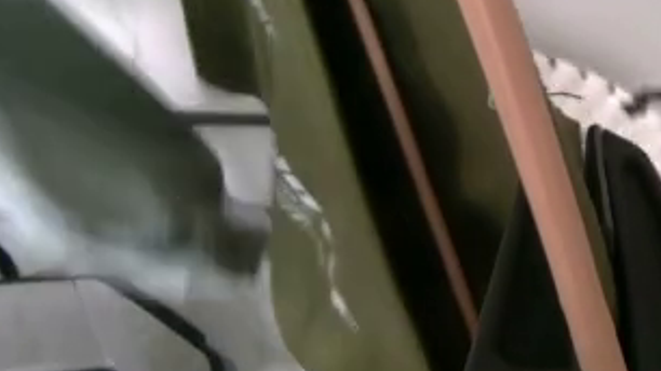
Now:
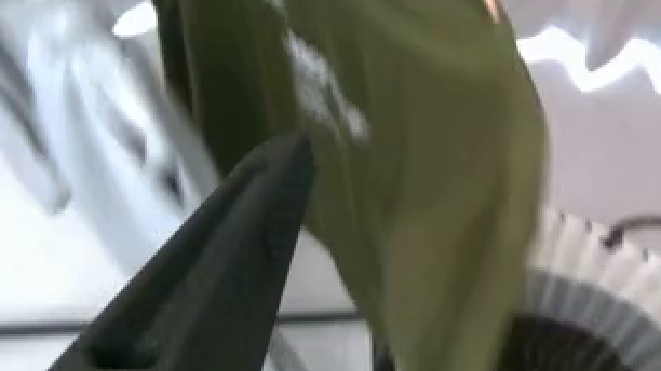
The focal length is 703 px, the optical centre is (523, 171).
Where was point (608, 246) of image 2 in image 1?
[628, 112]
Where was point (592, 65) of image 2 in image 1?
out of view
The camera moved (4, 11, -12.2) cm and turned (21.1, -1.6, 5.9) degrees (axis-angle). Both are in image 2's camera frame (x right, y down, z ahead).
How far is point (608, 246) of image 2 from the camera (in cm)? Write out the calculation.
Same point in image 1: (628, 112)
Lens distortion: small
With the camera's turn undone = (628, 112) rotated by (-21.1, 1.6, -5.9) degrees = (659, 364)
Parallax in y = 364 - 246 = 118 px
Pixels from centre = 364 - 171 = 193 px
Depth = (focal length * move down - pixels from centre * move ahead) / parallax = (703 * 11 - 193 * (-12.2)) / 118 = (7733 - (-2354.6)) / 118 = 10087.6 / 118 = 85.5 cm
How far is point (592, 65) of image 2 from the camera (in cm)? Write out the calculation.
Same point in image 1: out of view, so can't triangulate
Estimated depth ≈ 155.9 cm
